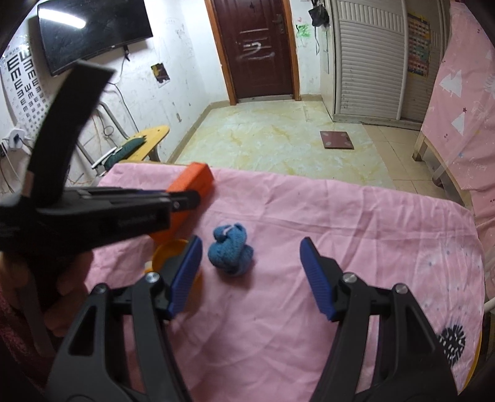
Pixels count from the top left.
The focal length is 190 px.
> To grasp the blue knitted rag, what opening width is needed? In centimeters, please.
3 cm
